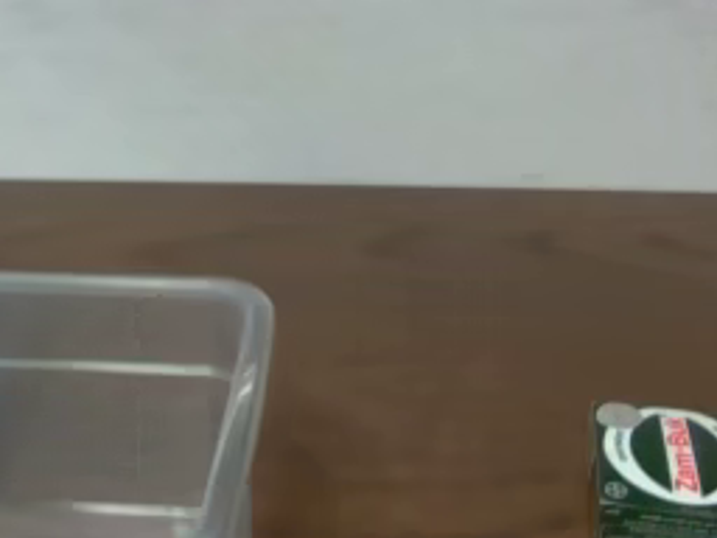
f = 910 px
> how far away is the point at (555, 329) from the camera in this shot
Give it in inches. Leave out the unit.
18.0
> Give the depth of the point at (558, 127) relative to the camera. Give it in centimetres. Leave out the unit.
58.8
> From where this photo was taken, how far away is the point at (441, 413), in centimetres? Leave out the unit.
39.9
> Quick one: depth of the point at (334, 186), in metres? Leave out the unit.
0.609
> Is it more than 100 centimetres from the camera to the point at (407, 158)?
No.
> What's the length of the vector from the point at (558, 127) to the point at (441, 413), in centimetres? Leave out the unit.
26.0
